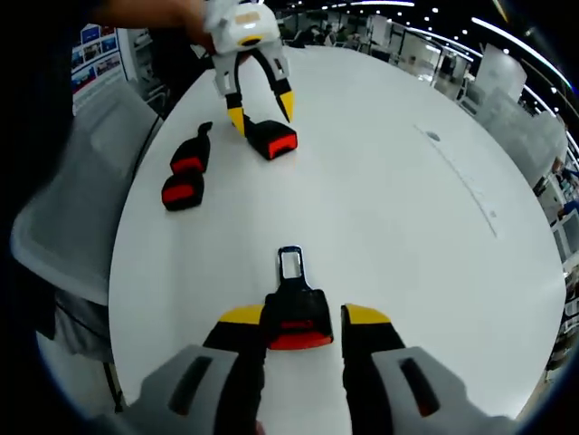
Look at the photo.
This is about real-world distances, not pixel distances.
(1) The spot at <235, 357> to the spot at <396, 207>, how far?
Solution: Best guess: 221 mm.
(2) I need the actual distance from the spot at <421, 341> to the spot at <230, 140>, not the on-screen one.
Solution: Best guess: 363 mm.
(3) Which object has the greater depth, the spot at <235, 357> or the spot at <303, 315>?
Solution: The spot at <303, 315> is further.
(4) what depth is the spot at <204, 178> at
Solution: Roughly 230 mm.
